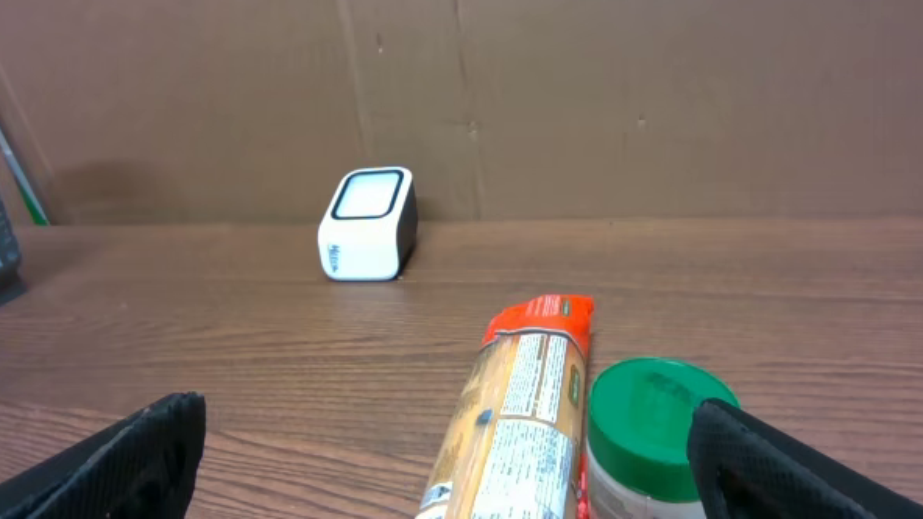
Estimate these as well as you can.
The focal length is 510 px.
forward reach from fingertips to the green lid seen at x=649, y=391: 11.4 cm
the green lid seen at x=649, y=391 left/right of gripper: right
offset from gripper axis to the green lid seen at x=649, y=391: 9.3 cm right, 9.4 cm down
